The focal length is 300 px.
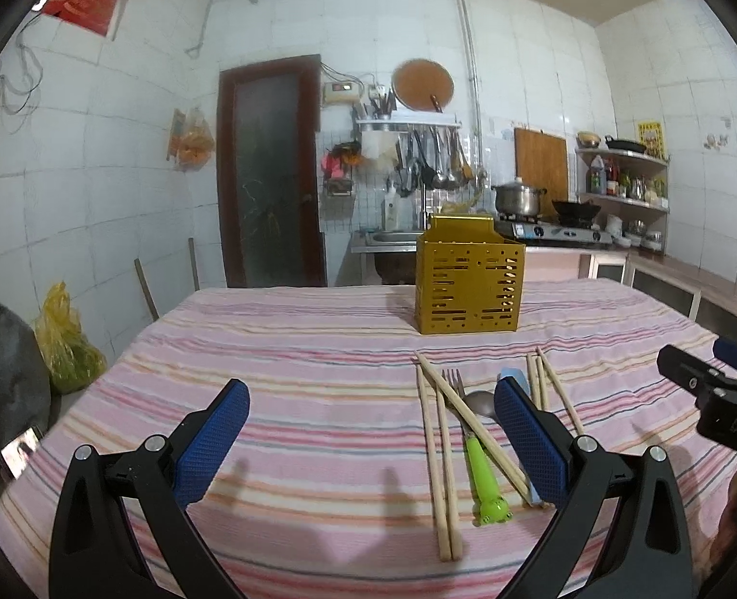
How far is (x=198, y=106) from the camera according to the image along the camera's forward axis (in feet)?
4.492

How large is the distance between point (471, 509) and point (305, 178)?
5.628 feet

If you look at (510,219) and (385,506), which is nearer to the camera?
(385,506)

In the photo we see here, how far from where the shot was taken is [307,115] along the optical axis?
145.6 cm

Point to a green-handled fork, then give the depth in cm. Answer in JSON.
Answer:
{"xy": [483, 478], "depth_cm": 17.2}

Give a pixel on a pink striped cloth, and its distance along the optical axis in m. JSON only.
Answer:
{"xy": [298, 367], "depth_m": 0.330}

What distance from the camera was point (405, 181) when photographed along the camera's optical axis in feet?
4.982

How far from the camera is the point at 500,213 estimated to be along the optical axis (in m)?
1.366

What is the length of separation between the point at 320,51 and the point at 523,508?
2.045 meters

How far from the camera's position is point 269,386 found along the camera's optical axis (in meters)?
0.292

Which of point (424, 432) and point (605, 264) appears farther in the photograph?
point (605, 264)

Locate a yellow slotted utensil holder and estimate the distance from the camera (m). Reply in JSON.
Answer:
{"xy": [467, 290], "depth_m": 0.394}

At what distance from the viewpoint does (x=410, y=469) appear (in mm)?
192

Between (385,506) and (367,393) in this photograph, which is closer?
(385,506)

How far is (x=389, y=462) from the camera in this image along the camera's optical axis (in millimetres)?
201

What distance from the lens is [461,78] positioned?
54.65 inches

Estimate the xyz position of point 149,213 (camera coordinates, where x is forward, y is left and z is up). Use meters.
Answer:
(1.204, 1.150, 0.451)

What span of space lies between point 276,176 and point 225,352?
4.939 ft

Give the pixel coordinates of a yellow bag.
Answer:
(67, 343)

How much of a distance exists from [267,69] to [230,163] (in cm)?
64.8

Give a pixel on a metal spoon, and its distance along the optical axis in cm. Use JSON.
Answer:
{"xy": [481, 405], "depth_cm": 25.6}

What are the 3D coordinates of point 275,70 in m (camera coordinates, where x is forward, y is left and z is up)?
(1.340, 0.566, 1.385)
